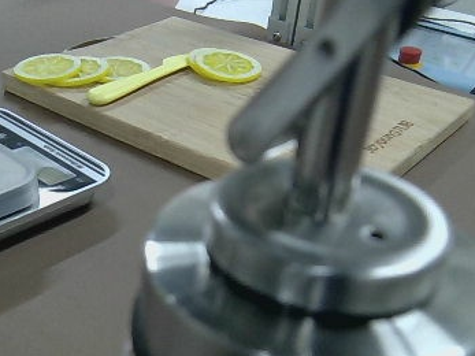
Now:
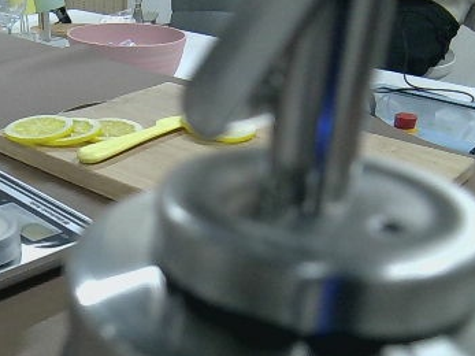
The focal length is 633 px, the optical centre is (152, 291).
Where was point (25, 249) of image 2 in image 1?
[42, 193]
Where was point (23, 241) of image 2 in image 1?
[40, 185]
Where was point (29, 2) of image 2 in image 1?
out of view
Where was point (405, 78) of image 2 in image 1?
hidden
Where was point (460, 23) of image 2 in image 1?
out of view
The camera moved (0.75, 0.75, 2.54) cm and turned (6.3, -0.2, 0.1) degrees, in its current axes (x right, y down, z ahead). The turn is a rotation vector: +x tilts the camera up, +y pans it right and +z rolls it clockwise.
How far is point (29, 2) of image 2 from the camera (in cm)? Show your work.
Same point in image 1: out of view, so can't triangulate
Estimated depth ≈ 130.3 cm
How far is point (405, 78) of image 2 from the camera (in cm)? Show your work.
Same point in image 1: hidden, so can't triangulate
Estimated depth ≈ 120.6 cm
